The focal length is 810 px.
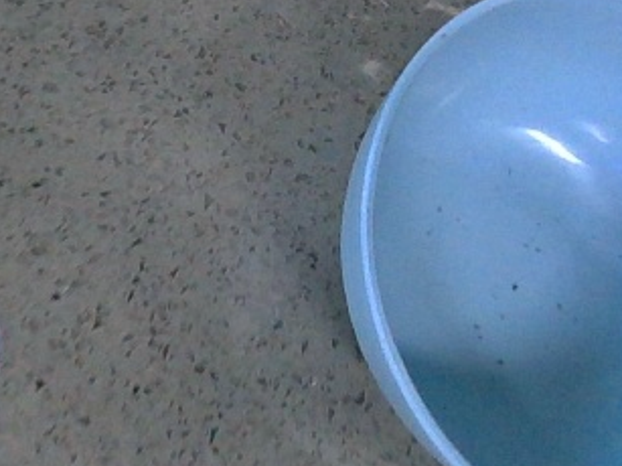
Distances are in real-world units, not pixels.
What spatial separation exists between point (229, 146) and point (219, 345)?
54 mm

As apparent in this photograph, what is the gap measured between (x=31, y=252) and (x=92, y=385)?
36mm

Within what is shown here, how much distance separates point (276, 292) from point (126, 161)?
0.175 feet

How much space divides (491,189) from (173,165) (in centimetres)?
9.3

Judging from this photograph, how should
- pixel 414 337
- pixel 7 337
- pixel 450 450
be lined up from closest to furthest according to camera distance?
pixel 450 450 < pixel 7 337 < pixel 414 337

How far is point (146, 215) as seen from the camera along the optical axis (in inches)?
8.30

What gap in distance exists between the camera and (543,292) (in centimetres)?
24.5

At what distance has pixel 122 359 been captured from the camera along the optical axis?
20.2 centimetres

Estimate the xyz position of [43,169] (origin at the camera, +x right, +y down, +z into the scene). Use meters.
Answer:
(-0.069, -0.016, 0.203)

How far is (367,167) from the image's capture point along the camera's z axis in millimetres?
171

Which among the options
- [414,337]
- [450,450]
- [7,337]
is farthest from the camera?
[414,337]

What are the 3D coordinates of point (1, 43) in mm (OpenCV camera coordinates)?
(-82, -50, 206)

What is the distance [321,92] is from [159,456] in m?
0.110

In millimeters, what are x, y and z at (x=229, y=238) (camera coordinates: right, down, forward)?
(-22, 1, 218)

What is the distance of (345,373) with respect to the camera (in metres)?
0.222

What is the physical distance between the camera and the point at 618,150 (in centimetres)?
24.6

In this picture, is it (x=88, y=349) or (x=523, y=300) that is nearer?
(x=88, y=349)

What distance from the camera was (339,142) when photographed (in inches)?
9.28

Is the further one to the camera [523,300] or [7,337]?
[523,300]

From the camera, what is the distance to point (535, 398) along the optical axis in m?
0.228

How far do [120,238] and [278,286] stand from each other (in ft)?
0.145

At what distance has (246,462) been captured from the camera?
20.8 cm
